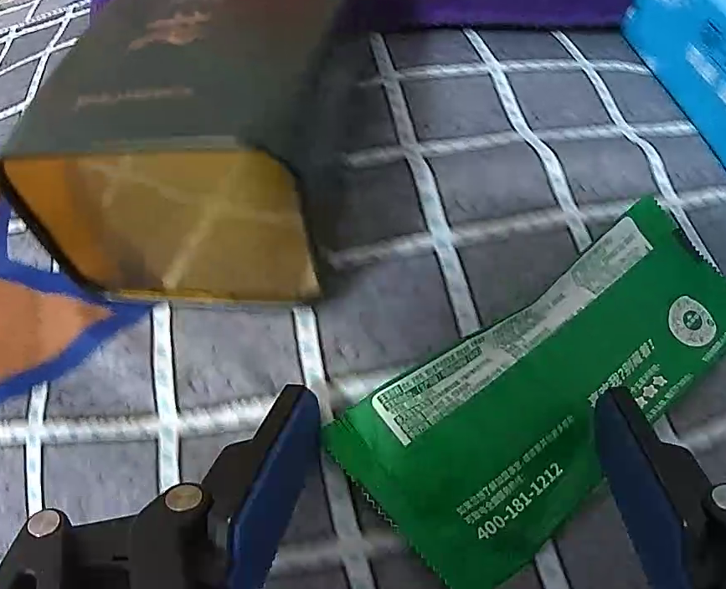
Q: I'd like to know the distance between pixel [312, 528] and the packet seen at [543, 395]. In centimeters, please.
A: 6.5cm.
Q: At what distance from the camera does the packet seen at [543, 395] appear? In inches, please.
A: 4.8in.
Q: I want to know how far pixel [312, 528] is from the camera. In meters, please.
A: 0.111m.
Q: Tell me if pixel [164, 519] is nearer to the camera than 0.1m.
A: Yes.
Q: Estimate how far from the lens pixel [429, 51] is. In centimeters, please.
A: 19.5cm.
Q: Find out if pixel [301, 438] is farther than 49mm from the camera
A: Yes.
